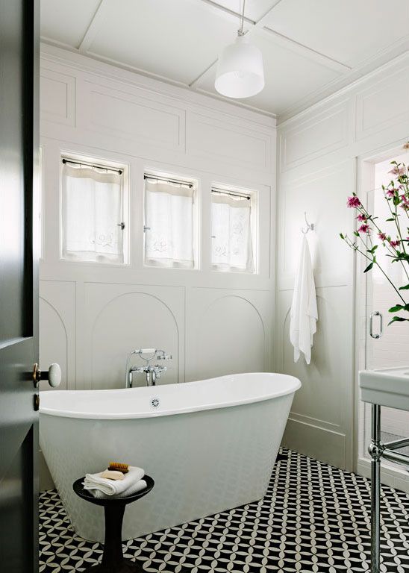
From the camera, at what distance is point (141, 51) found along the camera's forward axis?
10.2 feet

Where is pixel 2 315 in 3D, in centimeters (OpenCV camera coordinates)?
(-33, 5, 72)

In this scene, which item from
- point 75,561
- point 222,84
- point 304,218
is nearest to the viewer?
point 75,561

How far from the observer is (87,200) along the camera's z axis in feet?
10.6

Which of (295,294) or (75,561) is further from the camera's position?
(295,294)

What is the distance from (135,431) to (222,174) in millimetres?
2339

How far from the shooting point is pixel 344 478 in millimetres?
3133

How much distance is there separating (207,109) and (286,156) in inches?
32.5

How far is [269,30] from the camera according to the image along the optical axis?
2.83 meters

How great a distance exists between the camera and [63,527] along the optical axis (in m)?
2.41

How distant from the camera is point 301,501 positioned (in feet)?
9.03

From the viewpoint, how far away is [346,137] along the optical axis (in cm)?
339

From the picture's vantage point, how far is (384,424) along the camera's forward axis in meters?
3.94

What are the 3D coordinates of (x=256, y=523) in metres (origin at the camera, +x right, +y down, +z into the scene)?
(0.29, 1.33, 2.48)

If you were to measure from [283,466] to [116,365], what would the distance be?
1.48 m

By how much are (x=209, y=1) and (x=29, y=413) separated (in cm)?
255

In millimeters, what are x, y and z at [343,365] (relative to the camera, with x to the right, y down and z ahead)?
(1054, 602, 3354)

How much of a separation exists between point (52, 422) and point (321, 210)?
8.44ft

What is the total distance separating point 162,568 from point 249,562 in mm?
415

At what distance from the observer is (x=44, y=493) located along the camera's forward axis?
286cm

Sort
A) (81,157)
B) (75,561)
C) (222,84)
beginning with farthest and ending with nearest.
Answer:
(81,157) > (222,84) > (75,561)

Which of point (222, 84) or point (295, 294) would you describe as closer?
point (222, 84)

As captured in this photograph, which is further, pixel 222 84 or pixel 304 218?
pixel 304 218
